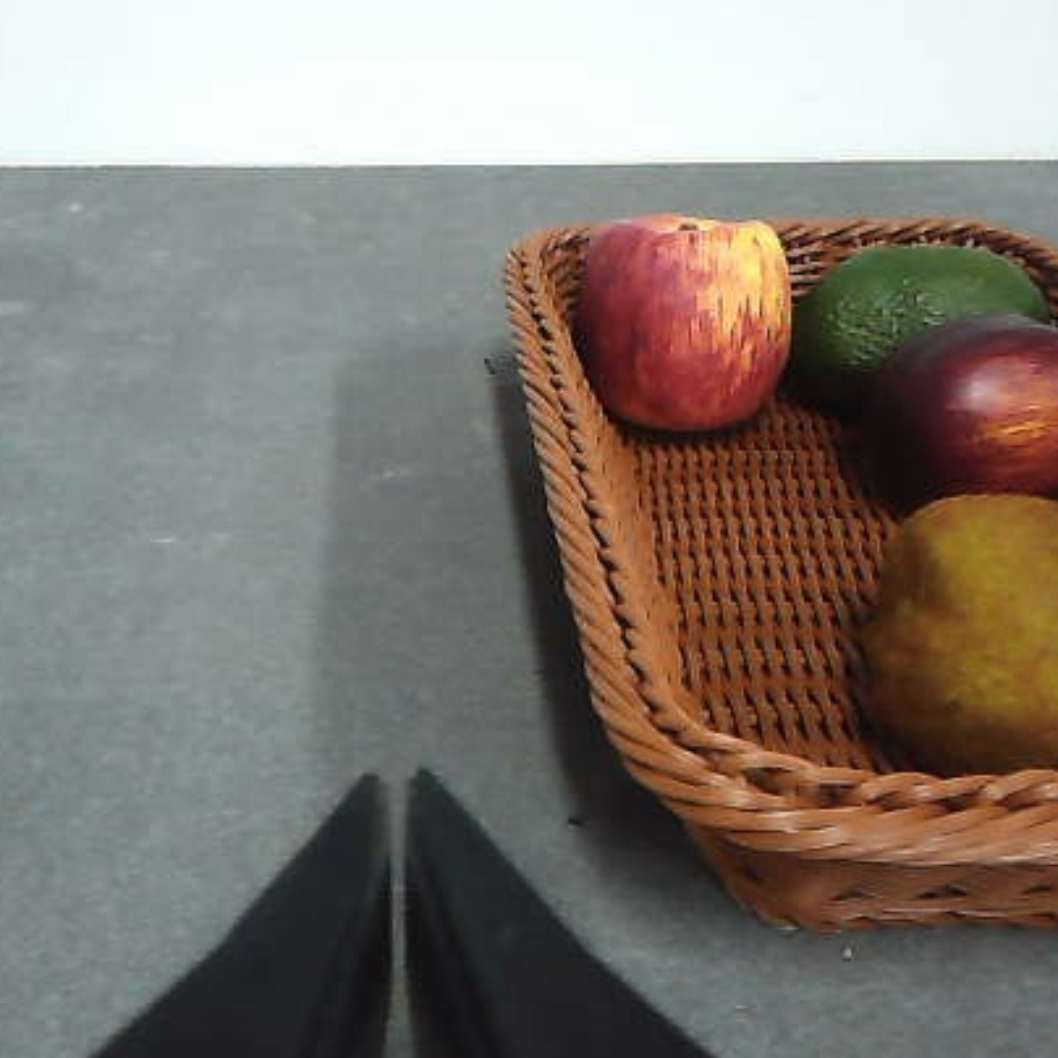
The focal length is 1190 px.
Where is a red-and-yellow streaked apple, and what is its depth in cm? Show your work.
Pixel: (684, 320)
Edge pixels: (684, 218), (684, 430)
Apparent span = 430 − 218 = 212 px
True span ≈ 6.7 cm
Depth = focal length × true span / apparent span = 1190 × 6.7 / 212 = 37.6 cm
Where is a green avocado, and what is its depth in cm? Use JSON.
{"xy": [910, 310], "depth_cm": 38.1}
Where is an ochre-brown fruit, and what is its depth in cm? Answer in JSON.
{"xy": [999, 637], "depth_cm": 24.6}
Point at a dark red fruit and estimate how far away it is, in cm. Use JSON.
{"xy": [993, 409], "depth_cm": 32.9}
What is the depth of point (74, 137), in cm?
68.3
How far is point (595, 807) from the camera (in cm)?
27.9
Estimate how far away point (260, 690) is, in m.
0.31
